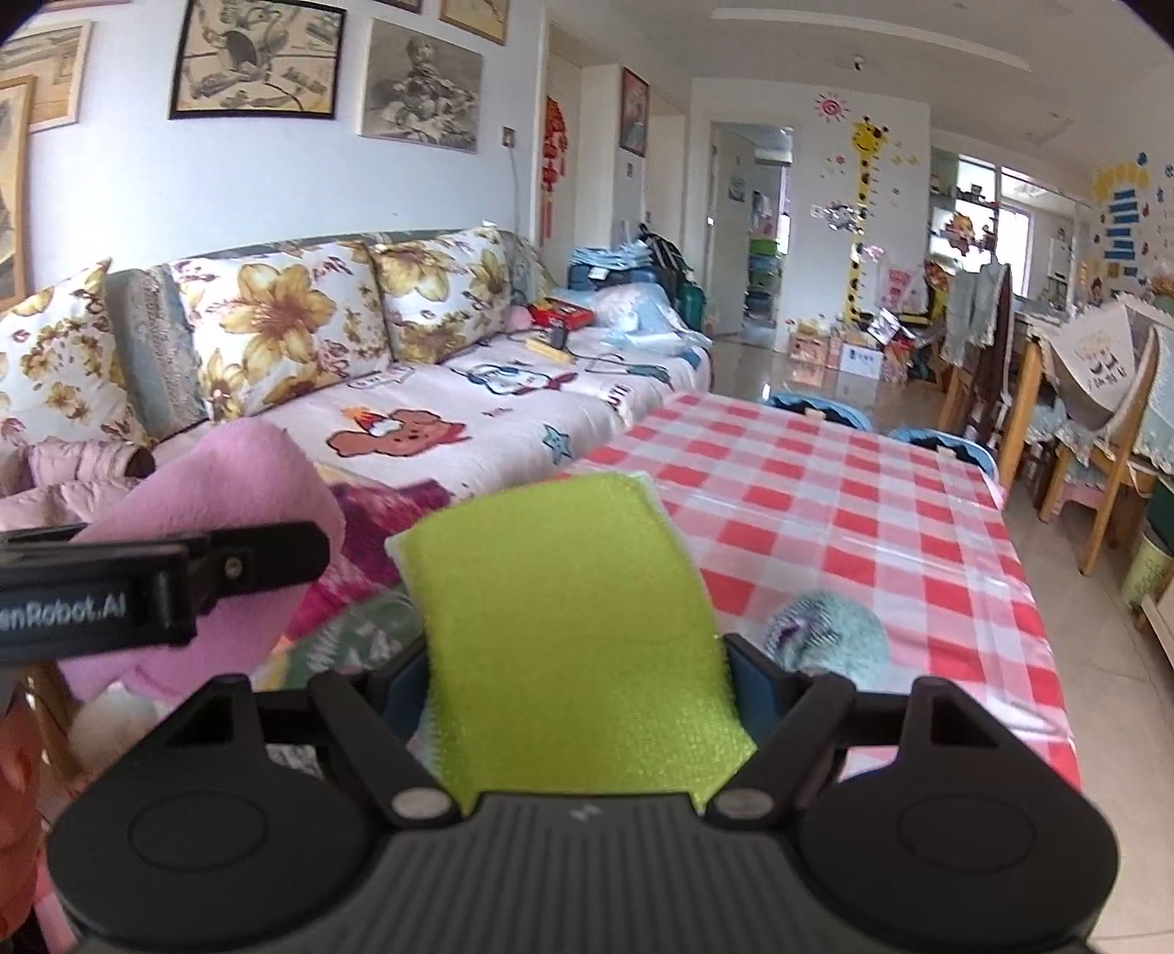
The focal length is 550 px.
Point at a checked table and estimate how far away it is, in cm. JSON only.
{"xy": [844, 514], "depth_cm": 57.8}
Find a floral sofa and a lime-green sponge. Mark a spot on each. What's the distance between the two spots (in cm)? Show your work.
Floral sofa: pixel (294, 331), depth: about 96.4 cm
Lime-green sponge: pixel (558, 588), depth: about 13.0 cm
Difference across the image: about 70.8 cm
Depth difference = 96.4 - 13.0 = 83.4 cm
Distance = sqrt(difference across the image^2 + depth difference^2) = sqrt(70.8^2 + 83.4^2) = 109.4 cm
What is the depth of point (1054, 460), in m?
1.511
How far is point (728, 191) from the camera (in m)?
3.823
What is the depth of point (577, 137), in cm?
249.8
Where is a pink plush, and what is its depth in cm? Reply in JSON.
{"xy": [243, 485], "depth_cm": 13.5}
